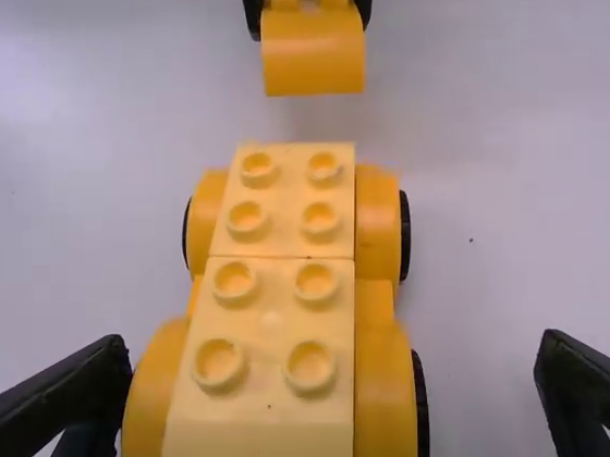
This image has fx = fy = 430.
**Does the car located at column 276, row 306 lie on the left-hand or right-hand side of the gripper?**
Left

